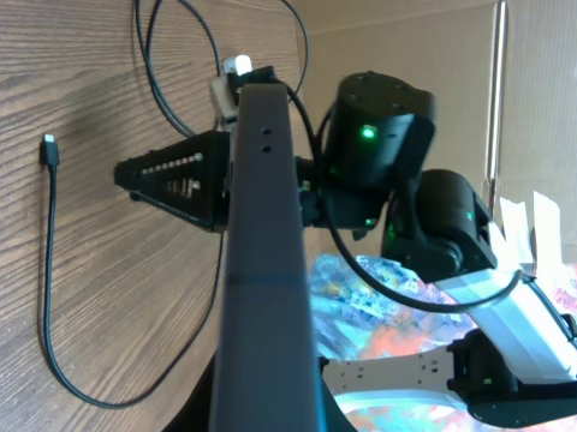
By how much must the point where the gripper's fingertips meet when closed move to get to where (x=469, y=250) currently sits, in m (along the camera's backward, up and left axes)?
(-0.201, 0.008, -0.139)

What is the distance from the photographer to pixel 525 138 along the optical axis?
2.915ft

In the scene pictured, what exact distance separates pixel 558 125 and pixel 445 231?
2.518 feet

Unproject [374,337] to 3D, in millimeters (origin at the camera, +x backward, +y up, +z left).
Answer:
(-1228, -380, -265)

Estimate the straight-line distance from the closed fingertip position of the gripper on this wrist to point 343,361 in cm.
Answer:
50.6

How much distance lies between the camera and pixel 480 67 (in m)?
0.86

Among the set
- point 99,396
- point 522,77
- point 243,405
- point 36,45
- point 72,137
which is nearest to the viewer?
point 243,405

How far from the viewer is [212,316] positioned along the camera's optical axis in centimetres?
58.1

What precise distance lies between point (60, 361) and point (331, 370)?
1.180 ft

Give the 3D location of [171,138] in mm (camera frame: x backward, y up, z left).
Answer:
(-487, 98, 149)

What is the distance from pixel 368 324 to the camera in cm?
121.6

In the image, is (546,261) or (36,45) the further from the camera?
(546,261)

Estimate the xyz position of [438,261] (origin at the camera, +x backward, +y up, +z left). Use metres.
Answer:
(-0.290, -0.033, -0.109)

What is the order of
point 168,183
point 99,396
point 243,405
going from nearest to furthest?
point 243,405
point 168,183
point 99,396

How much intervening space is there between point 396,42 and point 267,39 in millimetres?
315

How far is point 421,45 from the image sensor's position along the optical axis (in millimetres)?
885

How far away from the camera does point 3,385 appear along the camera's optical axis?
0.29m

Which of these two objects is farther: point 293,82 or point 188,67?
point 293,82

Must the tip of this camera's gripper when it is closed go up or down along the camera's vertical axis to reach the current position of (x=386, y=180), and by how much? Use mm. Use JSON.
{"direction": "up", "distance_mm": 60}

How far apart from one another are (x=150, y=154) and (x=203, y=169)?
0.04 meters

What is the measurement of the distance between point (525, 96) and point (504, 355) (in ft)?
2.23

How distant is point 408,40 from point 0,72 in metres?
0.83

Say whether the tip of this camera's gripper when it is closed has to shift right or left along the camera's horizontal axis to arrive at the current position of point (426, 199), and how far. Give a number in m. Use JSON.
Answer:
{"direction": "right", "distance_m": 0.110}

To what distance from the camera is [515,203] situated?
947mm

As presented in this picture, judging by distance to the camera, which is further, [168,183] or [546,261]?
[546,261]

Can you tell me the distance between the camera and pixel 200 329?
548 mm

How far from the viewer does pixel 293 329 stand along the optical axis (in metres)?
0.07
